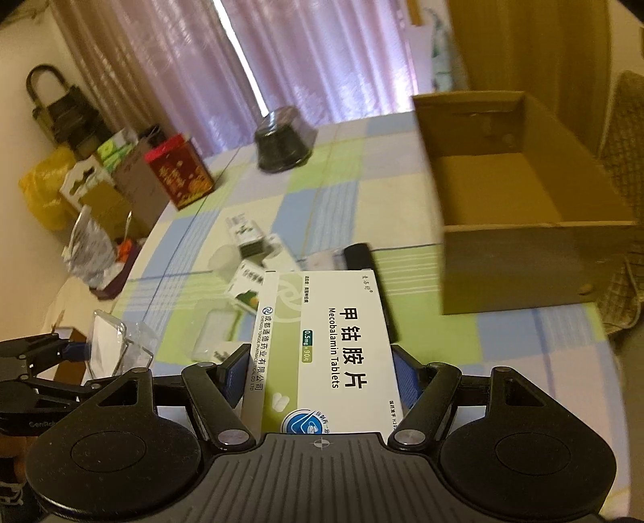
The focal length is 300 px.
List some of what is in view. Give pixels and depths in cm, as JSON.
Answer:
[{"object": "white tablet box", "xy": [326, 350], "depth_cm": 12.5}, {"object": "tabletop", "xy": [342, 209], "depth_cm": 47.7}, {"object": "open cardboard box", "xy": [523, 237], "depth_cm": 20.7}]

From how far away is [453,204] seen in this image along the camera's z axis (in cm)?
41.3

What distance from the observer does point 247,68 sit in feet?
4.046

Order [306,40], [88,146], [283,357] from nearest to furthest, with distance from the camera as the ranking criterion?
[283,357]
[306,40]
[88,146]

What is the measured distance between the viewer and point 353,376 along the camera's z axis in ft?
0.378

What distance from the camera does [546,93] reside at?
1.663ft

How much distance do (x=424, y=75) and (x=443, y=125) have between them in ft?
3.064

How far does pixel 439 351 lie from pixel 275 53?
154.5 cm

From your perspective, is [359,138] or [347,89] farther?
[347,89]

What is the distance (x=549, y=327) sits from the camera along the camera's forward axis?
258 millimetres

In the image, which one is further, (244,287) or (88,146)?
(88,146)

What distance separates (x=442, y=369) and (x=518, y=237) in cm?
18.0

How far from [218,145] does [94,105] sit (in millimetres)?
1039

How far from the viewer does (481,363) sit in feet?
0.874

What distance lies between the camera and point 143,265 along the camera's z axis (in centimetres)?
56.5

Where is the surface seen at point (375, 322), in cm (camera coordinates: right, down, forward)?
(2.5, 2.0, 13.9)

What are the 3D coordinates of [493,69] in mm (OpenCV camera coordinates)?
(412, -502, 506)

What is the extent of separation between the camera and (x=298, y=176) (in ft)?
1.903
